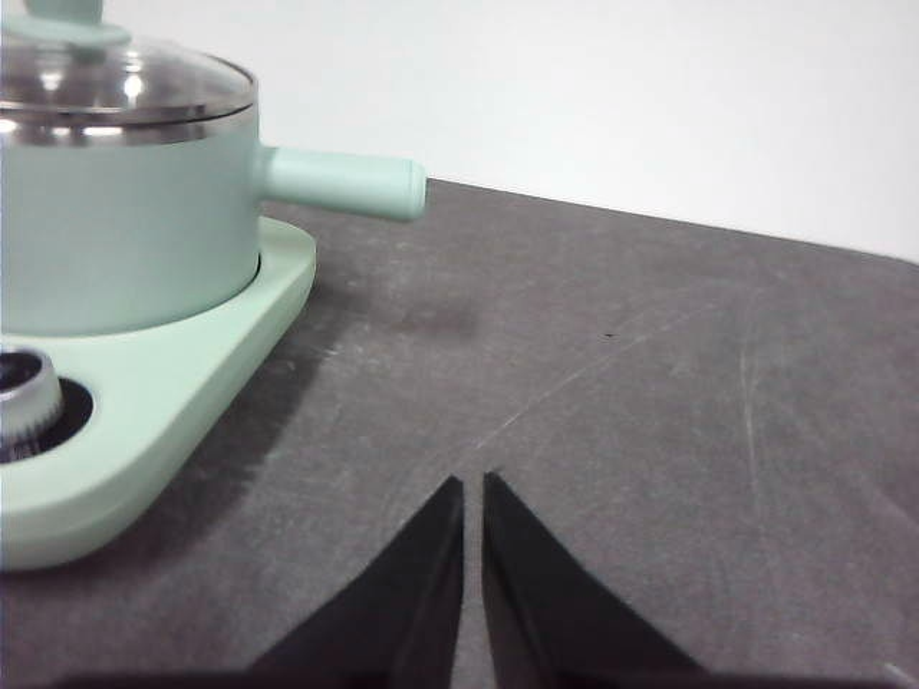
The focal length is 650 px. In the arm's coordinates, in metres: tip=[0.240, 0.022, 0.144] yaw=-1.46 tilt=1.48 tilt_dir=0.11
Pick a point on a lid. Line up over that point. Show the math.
Lid: pixel (68, 71)
Going straight down, the gripper lands: below the image
Gap right in the image ≈ -0.161 m
Gap up in the image ≈ 0.172 m
Image right, in the arm's axes = (cos(yaw), sin(yaw)) = (cos(-1.46), sin(-1.46)) = (0.111, -0.994)
Image up, in the arm's axes = (-sin(yaw), cos(yaw)) = (0.994, 0.111)
Move = gap right × image right + gap up × image up = -0.161 × (0.111, -0.994) + 0.172 × (0.994, 0.111) = (0.153, 0.179) m
Goal = tip + move = (0.240, 0.022) + (0.153, 0.179) = (0.393, 0.201) m
Length of the move = √(0.153² + 0.179²) = 0.235 m
Lined up to begin with (within 0.02 m)? 0.235 ≥ 0.02, so no
